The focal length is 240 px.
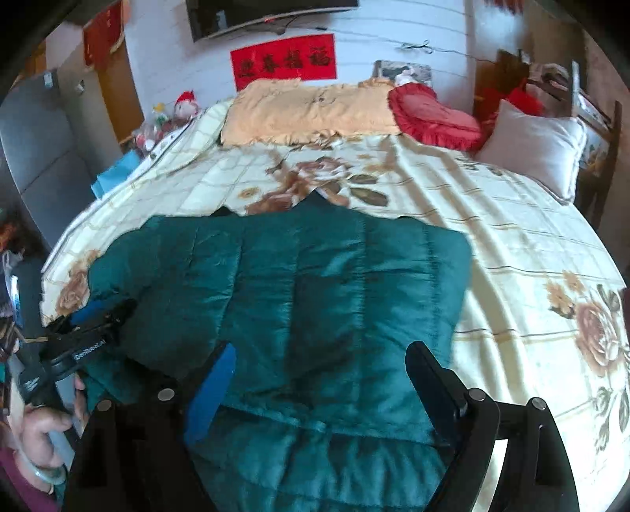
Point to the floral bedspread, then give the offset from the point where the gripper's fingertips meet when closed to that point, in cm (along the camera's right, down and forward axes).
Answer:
(511, 220), offset (32.7, -13.6, 17.4)

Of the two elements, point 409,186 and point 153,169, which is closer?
point 409,186

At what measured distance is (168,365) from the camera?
14.4 centimetres

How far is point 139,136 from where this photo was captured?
807 mm

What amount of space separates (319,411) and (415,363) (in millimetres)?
75

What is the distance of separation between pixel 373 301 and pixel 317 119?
0.80 meters

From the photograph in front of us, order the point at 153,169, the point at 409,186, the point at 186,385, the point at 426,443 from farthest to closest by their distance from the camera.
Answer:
the point at 153,169 > the point at 409,186 > the point at 426,443 > the point at 186,385

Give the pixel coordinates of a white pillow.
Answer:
(540, 145)

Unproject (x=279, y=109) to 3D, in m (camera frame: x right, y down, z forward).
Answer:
(-0.140, -0.633, 0.734)

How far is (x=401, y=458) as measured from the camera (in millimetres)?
122

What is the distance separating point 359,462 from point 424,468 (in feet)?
0.15

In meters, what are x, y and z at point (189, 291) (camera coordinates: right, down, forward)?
(-0.101, 0.009, 0.174)

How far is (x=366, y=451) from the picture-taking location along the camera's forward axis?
5.09 inches

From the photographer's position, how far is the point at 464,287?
0.18m

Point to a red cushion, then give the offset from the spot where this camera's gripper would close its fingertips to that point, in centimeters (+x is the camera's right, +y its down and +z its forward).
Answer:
(429, 114), offset (39.0, -61.4, 50.5)

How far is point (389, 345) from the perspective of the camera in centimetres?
14.6

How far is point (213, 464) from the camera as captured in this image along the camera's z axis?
0.12 meters

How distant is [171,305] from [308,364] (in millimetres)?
119

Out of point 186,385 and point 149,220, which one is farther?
point 149,220

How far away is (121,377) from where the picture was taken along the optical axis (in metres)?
0.17
